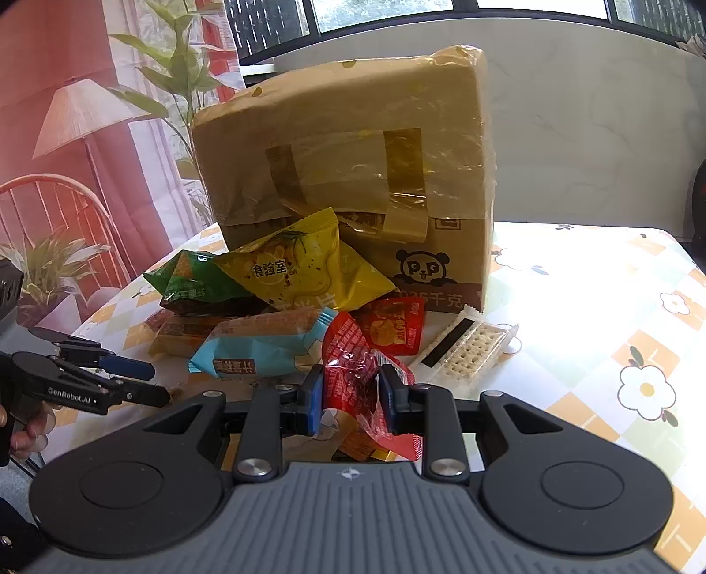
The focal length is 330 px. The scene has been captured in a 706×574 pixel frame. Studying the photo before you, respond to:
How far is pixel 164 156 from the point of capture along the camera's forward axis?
0.597 m

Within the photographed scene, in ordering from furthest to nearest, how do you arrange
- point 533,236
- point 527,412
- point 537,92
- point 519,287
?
1. point 537,92
2. point 533,236
3. point 519,287
4. point 527,412

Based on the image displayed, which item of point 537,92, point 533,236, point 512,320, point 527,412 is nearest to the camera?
point 527,412

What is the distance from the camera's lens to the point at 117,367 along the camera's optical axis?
254 millimetres

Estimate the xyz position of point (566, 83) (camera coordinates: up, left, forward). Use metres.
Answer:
(0.864, -0.880, 0.929)

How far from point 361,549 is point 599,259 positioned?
16.35 inches

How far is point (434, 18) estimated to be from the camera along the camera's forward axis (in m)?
1.016

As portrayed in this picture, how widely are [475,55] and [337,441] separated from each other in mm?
286

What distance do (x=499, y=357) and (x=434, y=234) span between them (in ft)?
0.369

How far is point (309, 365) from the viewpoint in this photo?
20.6cm

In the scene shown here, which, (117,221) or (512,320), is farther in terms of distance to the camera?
(117,221)

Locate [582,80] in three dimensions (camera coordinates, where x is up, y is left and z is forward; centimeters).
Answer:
(88.1, -94.9, 88.9)

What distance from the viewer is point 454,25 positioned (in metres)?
0.954

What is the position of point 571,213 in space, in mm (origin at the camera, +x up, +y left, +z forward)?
(373, -1019, 1252)

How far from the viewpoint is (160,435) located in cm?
6.1

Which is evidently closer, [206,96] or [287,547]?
[287,547]

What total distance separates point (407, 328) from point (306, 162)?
16.6 cm

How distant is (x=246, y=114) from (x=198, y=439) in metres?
0.278

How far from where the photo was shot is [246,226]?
0.336 metres

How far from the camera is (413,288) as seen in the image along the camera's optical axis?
297 millimetres

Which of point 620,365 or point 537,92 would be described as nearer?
point 620,365

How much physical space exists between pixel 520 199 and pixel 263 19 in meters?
1.610

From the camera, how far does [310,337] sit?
0.673 ft
